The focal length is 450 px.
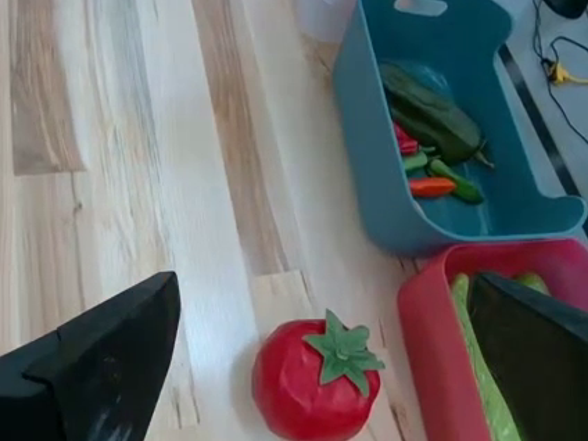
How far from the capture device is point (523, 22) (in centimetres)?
191.3

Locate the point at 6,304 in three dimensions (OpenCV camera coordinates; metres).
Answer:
(-0.157, 0.046, 0.241)

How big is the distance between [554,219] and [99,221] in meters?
0.304

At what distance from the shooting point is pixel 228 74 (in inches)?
13.64

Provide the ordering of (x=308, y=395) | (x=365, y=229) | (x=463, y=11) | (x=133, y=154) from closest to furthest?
1. (x=308, y=395)
2. (x=133, y=154)
3. (x=365, y=229)
4. (x=463, y=11)

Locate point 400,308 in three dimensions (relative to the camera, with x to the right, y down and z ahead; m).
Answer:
(0.074, 0.061, 0.318)

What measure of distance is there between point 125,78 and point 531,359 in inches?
12.18

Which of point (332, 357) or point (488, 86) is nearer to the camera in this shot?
point (332, 357)

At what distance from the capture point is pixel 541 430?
0.083m

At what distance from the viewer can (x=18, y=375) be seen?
0.060m

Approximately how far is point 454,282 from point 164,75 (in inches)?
9.80

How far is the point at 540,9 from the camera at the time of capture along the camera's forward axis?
198.9 centimetres

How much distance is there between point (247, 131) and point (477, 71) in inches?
8.16

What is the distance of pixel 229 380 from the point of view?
0.266 metres

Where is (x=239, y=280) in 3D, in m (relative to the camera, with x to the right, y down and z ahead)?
(-0.035, 0.039, 0.290)

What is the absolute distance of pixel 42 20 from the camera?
1.016 feet

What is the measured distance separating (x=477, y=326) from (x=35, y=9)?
0.351 metres

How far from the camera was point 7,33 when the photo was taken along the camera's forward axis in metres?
0.297

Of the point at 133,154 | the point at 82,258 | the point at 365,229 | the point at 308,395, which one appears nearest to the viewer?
the point at 308,395

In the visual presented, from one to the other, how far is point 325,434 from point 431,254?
0.437 ft

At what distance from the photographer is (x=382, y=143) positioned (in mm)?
285
